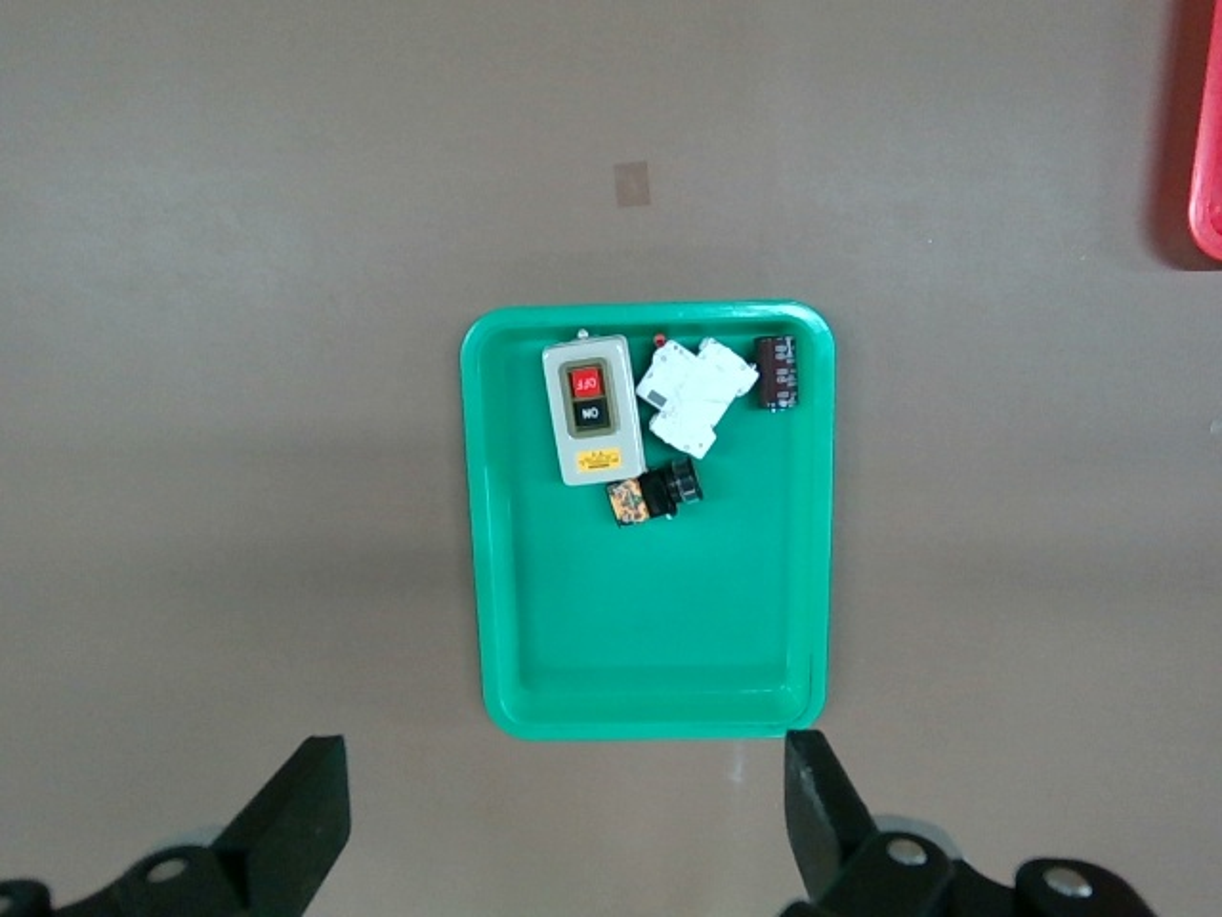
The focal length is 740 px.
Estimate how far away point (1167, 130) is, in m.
0.504
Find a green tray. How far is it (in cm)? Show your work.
Location: (501, 633)
Endpoints: (647, 302), (652, 737)
Apparent size = sqrt((652 - 647)^2 + (737 - 302)^2) = 435 px
Physical size: about 33.2 cm
Depth = focal length * physical size / apparent size = 740 * 33.2 / 435 = 56.5 cm
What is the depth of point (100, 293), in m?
0.549
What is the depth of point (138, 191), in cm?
53.4
